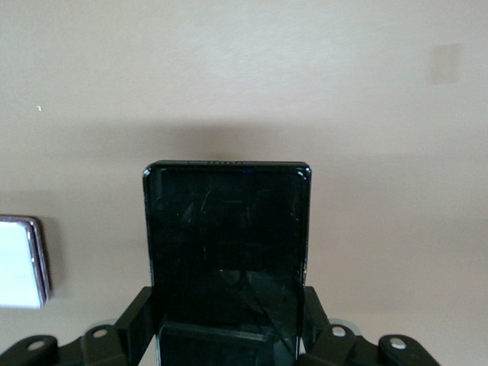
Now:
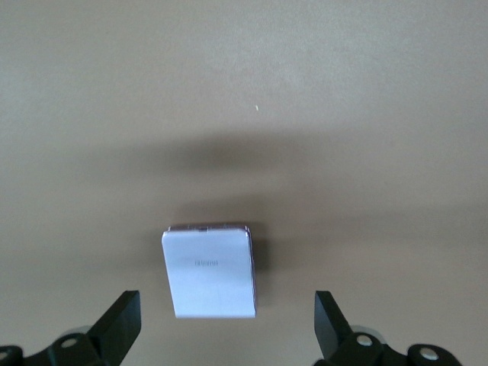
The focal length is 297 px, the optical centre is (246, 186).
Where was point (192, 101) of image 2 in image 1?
out of view
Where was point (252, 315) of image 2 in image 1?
[38, 306]
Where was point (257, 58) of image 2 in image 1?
[37, 59]
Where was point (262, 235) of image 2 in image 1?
[56, 230]
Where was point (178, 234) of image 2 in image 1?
out of view
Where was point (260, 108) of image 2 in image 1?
[43, 108]
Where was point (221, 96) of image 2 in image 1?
[2, 91]
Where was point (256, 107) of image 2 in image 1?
[39, 107]
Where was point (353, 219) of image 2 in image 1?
[140, 224]
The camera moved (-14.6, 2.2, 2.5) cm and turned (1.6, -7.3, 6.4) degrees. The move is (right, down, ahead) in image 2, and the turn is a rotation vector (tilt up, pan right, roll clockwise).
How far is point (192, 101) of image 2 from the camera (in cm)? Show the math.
Match in image 1: out of view, so can't triangulate
Depth by eye: about 22.8 cm
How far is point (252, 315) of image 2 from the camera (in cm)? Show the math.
Match in image 1: (38, 306)
Lens distortion: small
With the camera's turn undone = (38, 306) rotated by (-1.6, 7.3, -6.4) degrees = (102, 326)
Disparity in x = 102 - 252 = -150 px
Pixels from centre = 102 - 246 = -144 px
Depth = (focal length * move right - pixels from centre * move ahead) / disparity = (297 * (-14.6) - (-144) * 2.5) / (-150) = (-4336.2 - (-360)) / (-150) = -3976.2 / (-150) = 26.5 cm
